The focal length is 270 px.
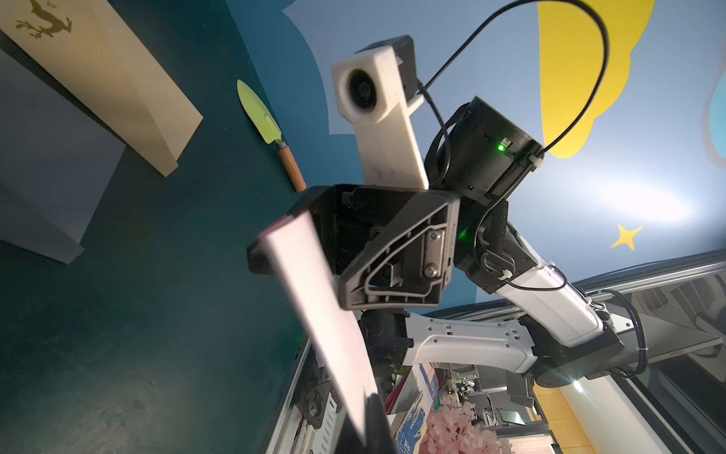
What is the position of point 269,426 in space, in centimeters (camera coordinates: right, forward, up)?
(-10.6, 28.6, -21.1)

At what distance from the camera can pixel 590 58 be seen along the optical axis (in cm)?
48.3

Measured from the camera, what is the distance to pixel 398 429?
1.863 ft

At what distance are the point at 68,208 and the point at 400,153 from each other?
22.2cm

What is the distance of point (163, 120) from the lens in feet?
0.88

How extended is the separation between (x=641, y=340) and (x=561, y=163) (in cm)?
32.9

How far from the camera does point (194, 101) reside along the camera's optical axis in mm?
320

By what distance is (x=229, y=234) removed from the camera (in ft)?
1.02

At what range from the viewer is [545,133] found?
536mm

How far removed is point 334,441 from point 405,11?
663 mm

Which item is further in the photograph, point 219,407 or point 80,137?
point 219,407

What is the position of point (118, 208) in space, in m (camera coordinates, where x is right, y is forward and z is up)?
(-0.189, 0.208, 0.013)

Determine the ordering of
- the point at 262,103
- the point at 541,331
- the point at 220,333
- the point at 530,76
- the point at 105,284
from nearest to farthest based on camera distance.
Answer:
the point at 105,284
the point at 220,333
the point at 541,331
the point at 262,103
the point at 530,76

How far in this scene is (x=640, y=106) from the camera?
50.2 cm

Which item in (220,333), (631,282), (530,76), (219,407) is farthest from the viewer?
(631,282)

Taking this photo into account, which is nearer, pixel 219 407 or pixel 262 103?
pixel 219 407

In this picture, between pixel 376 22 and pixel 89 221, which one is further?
pixel 376 22

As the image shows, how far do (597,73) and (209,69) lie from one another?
63.7 cm

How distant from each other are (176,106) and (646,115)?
761 mm

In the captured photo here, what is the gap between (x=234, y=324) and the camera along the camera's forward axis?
0.919 feet

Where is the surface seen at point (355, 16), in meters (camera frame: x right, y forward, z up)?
(-0.013, 0.492, 0.345)

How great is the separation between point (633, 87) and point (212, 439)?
0.79 meters

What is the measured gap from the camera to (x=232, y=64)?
0.42m
